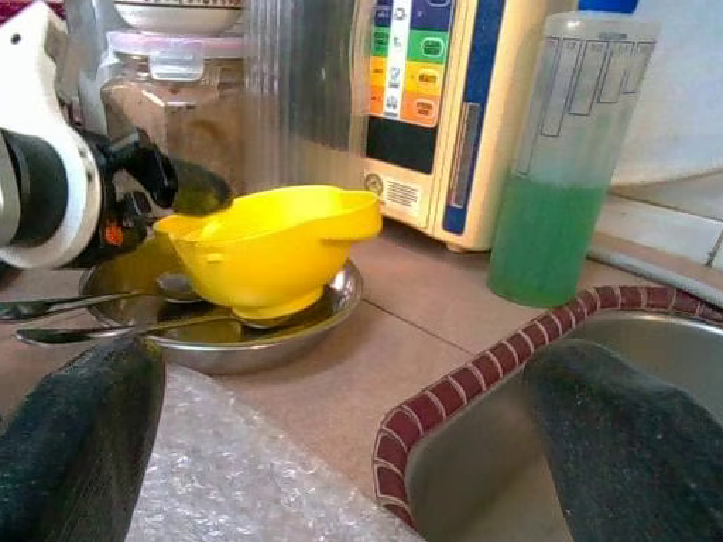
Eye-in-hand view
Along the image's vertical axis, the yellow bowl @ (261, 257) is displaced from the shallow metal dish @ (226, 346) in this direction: up.
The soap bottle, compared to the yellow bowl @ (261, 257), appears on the right side in the image.
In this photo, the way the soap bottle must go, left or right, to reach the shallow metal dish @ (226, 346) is left.
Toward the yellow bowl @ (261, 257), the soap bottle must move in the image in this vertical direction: down.
